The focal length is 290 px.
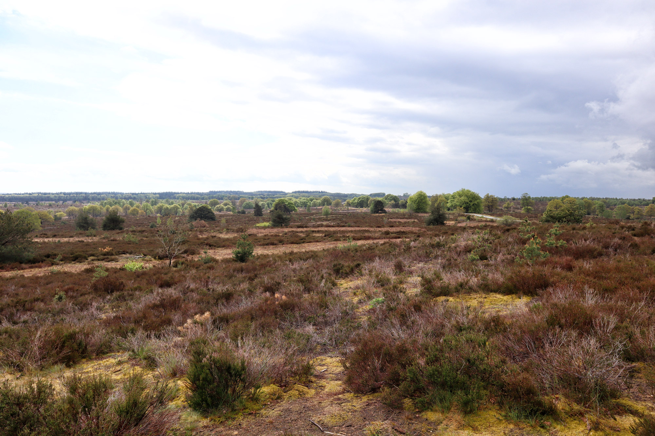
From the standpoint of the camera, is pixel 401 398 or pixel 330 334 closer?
pixel 401 398

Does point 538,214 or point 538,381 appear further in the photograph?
point 538,214

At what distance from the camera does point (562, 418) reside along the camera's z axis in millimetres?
2848

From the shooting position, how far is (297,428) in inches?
127

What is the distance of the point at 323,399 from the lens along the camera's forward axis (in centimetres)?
388

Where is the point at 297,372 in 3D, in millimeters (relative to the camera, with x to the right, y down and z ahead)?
(-470, 2391, 4473)

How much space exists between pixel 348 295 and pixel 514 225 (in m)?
28.4

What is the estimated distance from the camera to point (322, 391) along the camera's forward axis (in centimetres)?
410

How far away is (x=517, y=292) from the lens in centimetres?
694

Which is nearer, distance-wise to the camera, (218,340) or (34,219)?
(218,340)

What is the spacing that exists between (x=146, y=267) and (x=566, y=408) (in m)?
21.3

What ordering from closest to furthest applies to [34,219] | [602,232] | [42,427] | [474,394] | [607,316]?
[42,427] < [474,394] < [607,316] < [602,232] < [34,219]

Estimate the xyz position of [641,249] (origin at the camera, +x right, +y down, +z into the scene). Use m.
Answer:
(10.16, 1.03, 9.35)

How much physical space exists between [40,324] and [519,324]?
36.1 ft

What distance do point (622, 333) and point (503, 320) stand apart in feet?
4.79

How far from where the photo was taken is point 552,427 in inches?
109

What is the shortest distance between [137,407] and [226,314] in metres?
4.57

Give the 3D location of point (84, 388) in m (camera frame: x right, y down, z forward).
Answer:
(-2.65, 1.85, 3.14)

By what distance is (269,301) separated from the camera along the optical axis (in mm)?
8266

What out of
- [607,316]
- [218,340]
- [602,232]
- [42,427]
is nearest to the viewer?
[42,427]

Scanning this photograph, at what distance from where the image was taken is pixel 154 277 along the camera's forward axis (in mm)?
14445

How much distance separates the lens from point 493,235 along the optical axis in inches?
577

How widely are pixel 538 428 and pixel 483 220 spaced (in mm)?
57300
